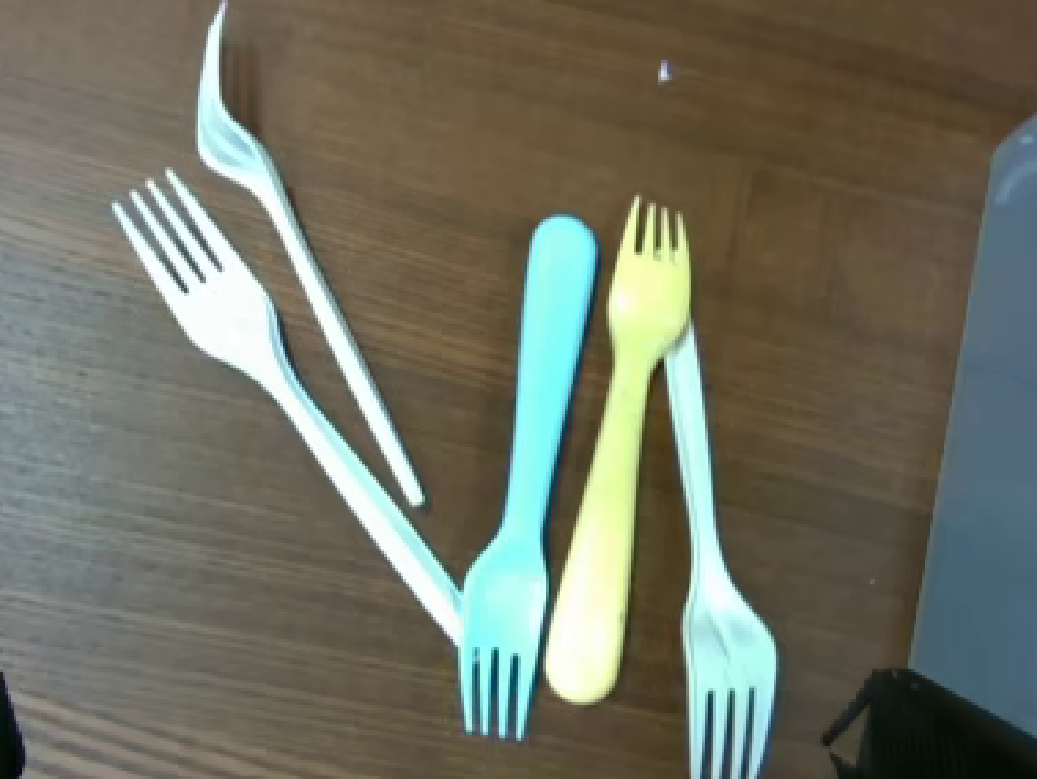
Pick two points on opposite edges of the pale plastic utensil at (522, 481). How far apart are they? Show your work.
Real size ≈ 16.0 cm
Opposite edges: (485, 734), (561, 216)
Size in the image = √((561 - 485)² + (734 - 216)²) = 524 px
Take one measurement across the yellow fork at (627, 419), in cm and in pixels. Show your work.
Real size ≈ 15.9 cm
Opposite edges: (577, 703), (665, 212)
Size in the image = √((665 - 577)² + (703 - 212)²) = 499 px
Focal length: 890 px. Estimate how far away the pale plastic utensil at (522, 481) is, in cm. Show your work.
Distance from the camera = focal length · real size / size in the image = 890 · 16.0 / 524 = 27.2 cm
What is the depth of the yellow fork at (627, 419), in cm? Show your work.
Distance from the camera = focal length · real size / size in the image = 890 · 15.9 / 499 = 28.4 cm
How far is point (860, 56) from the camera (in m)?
0.32
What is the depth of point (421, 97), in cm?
29.7
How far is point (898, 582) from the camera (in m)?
0.28
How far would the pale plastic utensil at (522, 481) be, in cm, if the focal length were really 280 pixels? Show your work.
Distance from the camera = focal length · real size / size in the image = 280 · 16.0 / 524 = 8.5 cm
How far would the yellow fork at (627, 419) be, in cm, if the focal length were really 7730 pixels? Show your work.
Distance from the camera = focal length · real size / size in the image = 7730 · 15.9 / 499 = 246.3 cm
